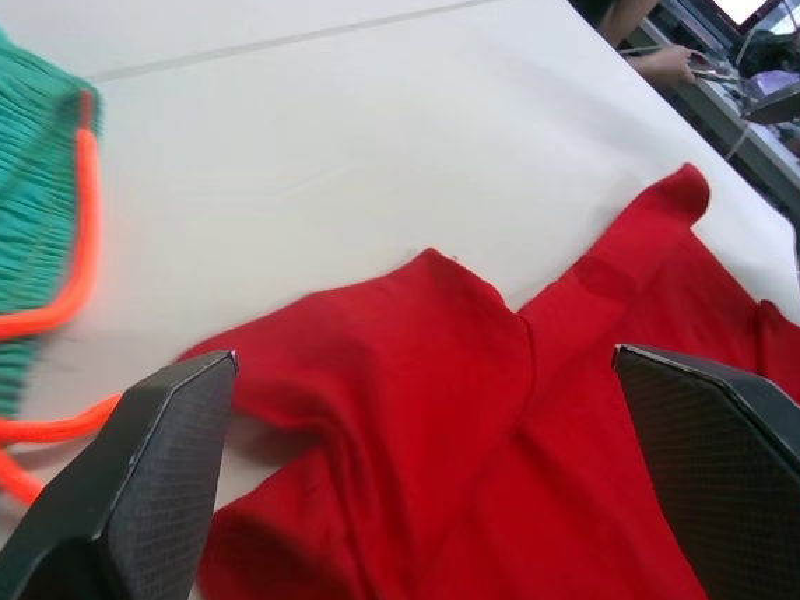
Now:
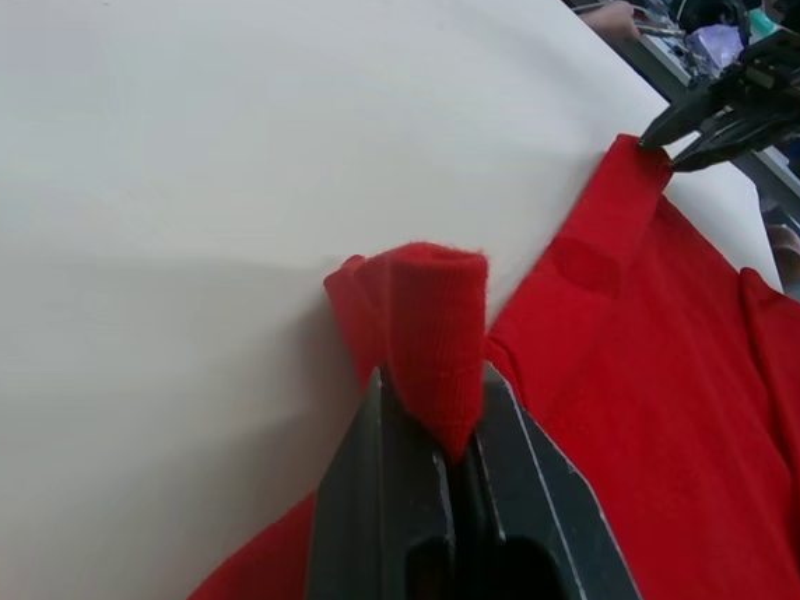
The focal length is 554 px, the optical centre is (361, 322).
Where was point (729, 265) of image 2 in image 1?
[749, 296]
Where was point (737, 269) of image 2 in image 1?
[757, 300]
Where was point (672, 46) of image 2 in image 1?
[729, 90]
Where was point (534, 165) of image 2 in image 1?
[572, 202]
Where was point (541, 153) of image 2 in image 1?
[580, 191]
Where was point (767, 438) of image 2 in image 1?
hidden
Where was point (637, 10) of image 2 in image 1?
[694, 54]
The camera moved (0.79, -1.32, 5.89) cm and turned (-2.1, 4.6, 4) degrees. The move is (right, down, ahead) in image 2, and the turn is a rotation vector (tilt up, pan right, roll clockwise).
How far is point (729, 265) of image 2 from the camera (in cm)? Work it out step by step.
Same point in image 1: (749, 296)
Lens distortion: too large to triangulate
Depth ≈ 33.5 cm
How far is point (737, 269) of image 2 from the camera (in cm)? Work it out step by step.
Same point in image 1: (757, 300)
Lens distortion: too large to triangulate
Depth ≈ 34.9 cm
